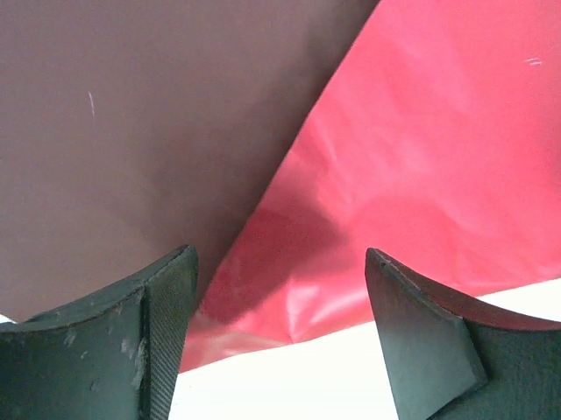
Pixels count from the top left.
is pixel 346,384 behind pixel 127,21 depth-wise
Write 1 for yes and 0 for no.
1
What distance separates pixel 280,367 from the camera?
19.9 centimeters
What's the z-distance of pixel 328,349 from the camera?
20.2 centimeters
Guess how far pixel 401,62 is from the lens.
17.2 centimeters
What distance is pixel 479,178 from the camera at?
18.6 centimeters
What's the depth of pixel 316,332 in this frame?
18.4 centimeters
Length of the straight line joining pixel 479,178 and pixel 346,384?
14.4 centimeters
